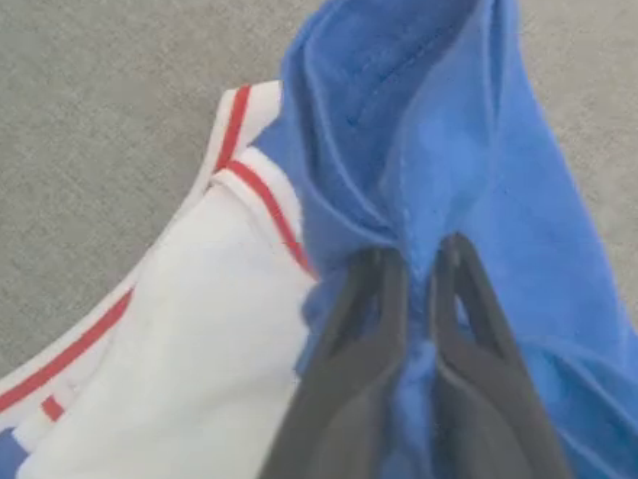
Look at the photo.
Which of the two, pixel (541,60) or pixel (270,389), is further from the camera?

Pixel (541,60).

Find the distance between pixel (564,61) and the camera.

0.256 meters.

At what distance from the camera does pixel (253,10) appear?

0.258 meters.

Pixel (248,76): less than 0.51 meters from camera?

Yep.

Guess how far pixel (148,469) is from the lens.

0.198 meters.

